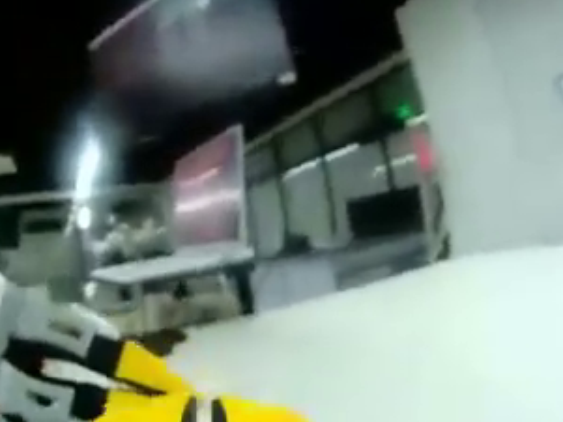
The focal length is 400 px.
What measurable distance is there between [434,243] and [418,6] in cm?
187.3

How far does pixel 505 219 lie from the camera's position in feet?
8.198

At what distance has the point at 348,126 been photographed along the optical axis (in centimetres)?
414.1

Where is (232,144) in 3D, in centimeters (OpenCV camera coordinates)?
(-9.4, -13.1, 77.5)

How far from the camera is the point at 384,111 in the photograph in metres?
3.803

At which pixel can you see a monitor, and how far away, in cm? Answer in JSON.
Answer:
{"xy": [204, 183], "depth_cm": 87.4}

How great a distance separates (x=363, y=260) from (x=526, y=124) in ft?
5.016

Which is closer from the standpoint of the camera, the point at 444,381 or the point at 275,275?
the point at 444,381

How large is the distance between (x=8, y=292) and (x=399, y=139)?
3.839 metres

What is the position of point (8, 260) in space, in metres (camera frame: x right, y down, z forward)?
(-2.740, 0.517, 3.322)

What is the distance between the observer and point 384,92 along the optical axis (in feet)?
12.402

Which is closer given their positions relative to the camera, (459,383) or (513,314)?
(459,383)

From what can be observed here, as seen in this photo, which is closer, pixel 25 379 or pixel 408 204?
pixel 25 379

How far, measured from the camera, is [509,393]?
10.20 inches

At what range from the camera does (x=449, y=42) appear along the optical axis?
2.672m

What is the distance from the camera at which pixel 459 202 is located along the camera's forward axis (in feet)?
9.033

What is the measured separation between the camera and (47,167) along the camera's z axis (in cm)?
369.2

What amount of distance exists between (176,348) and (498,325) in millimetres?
465
